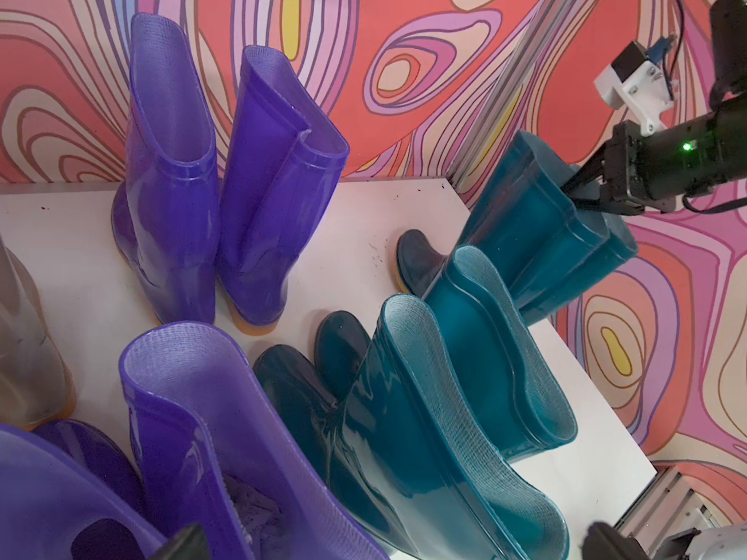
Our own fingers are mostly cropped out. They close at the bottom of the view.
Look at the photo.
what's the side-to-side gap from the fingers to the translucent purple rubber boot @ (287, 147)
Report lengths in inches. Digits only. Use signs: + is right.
-3.6
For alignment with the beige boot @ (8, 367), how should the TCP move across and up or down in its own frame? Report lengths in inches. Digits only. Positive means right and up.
(-10.6, -2.2)
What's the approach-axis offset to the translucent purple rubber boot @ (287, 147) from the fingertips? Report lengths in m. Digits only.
0.302
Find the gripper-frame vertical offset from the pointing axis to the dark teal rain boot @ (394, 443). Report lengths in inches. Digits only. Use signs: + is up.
-3.3
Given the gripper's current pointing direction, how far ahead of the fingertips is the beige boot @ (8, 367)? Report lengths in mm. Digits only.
166
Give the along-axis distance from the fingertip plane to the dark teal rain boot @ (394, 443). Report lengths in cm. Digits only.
12.6
